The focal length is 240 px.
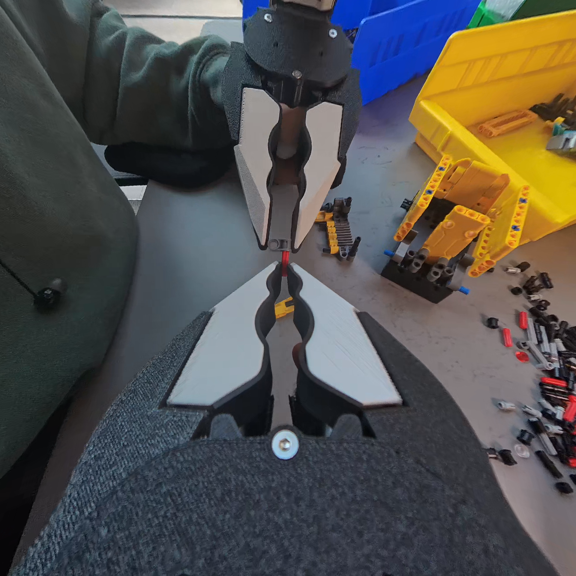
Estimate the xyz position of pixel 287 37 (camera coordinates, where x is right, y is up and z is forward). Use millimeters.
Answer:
(0, 164, 158)

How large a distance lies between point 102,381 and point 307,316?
7.33 inches

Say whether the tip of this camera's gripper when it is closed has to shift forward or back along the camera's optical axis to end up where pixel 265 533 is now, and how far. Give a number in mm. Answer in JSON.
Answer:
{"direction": "back", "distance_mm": 112}

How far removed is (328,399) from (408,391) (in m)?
0.022

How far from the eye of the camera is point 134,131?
0.888 ft

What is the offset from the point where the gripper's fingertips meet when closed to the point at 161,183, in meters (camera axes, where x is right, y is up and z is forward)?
(-0.148, 0.108, 0.130)

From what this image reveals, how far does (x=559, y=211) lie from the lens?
0.666 feet

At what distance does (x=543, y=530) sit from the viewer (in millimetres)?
155

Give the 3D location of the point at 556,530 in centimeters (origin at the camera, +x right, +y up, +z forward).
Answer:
(17.2, -15.5, 15.5)

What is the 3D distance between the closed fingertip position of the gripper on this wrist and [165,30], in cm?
299.1

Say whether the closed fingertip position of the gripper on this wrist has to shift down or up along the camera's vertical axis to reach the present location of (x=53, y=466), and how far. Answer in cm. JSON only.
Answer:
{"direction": "down", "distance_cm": 13.5}

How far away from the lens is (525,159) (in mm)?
310

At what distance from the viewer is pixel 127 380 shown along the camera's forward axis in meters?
0.189

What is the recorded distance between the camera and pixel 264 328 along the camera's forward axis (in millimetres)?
98

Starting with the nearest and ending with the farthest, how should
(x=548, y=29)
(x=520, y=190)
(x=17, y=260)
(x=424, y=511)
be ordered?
(x=424, y=511)
(x=17, y=260)
(x=520, y=190)
(x=548, y=29)

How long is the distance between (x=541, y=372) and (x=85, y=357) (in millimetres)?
356

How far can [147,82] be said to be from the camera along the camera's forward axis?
241mm

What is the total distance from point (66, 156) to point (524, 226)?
401 mm

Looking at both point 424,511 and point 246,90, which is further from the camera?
point 246,90

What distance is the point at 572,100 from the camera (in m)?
0.345

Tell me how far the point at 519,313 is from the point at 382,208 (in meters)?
0.162

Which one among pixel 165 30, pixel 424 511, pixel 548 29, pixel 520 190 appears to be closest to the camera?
pixel 424 511

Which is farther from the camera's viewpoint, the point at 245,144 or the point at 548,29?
the point at 548,29

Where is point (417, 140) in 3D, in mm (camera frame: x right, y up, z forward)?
(171, 195, 319)

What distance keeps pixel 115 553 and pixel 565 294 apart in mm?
351

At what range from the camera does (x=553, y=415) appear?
179 mm

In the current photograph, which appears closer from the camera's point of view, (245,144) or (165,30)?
(245,144)
